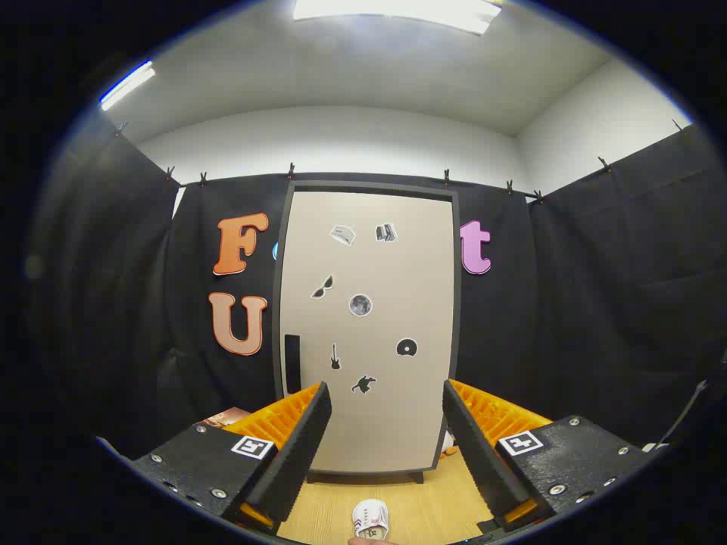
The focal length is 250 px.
(1) Are the camera and pixel column 444, row 182 separated by more than 80 centimetres? Return a boolean.
Solution: True
(2) So how far away from us is pixel column 392, row 221 in this picture?
Solution: About 47.4 centimetres
(3) How far away from the viewer does the closed cabinet at column 370, row 325 sit?
Solution: About 43.7 centimetres
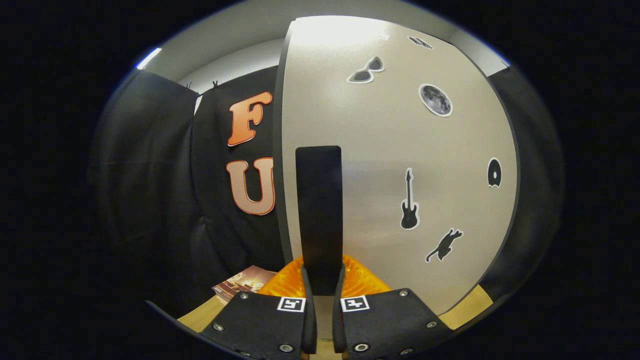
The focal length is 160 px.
(4) Are the camera and the shoe cabinet door at column 390, row 150 separated by more than 5 centimetres? Return a boolean.
Solution: True
(5) So how far away from us is the printed booklet at column 243, row 282 in this picture?
Solution: About 46.6 centimetres
(6) How far away from the viewer does pixel column 382, row 83 sit?
Solution: About 12.1 centimetres
